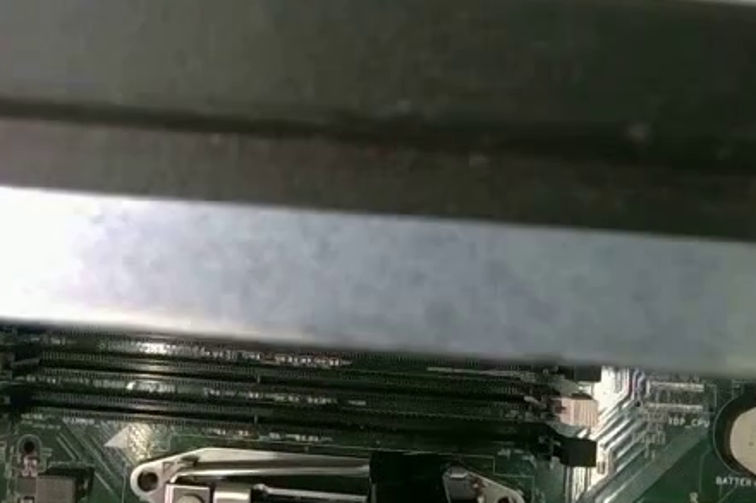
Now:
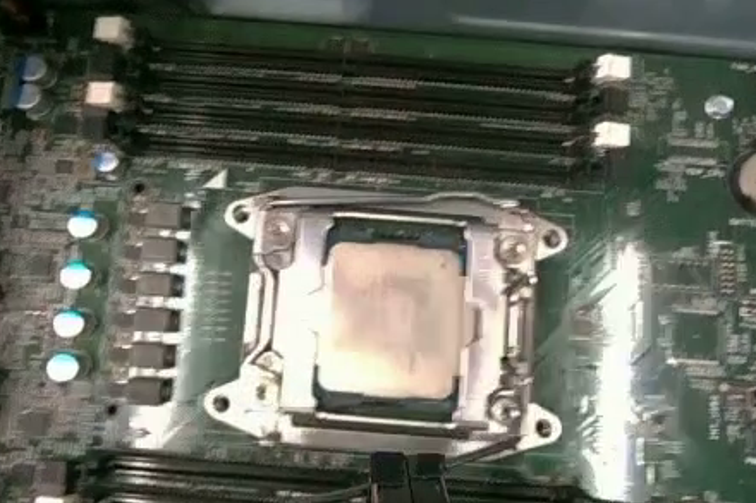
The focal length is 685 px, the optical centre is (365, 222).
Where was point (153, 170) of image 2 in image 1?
[45, 425]
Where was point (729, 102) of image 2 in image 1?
hidden
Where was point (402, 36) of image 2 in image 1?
hidden
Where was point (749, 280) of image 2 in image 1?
out of view
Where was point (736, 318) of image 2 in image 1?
out of view
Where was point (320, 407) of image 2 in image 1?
out of view
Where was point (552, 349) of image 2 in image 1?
out of view
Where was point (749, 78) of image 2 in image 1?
hidden
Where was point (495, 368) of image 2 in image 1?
out of view
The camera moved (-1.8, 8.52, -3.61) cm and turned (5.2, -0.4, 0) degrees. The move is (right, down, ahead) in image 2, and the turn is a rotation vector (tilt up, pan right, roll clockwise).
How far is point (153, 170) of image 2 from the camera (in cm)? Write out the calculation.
Match in image 1: (45, 425)
Lens distortion: small
Corrected for the turn = (45, 425) rotated by (-5.2, 0.4, 0) degrees = (41, 494)
Parallax in y = 494 − 170 = 324 px
Pixels from centre = 494 − 222 = 272 px
Depth = (focal length × move down − pixels from centre × move ahead) / parallax = (685 × 8.52 − 272 × (-3.61)) / 324 = (5836.2 − (-981.92)) / 324 = 6818.12 / 324 = 21.0 cm
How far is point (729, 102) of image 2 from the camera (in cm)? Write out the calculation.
Match in image 1: hidden, so can't triangulate
Depth by eye ≈ 21.2 cm
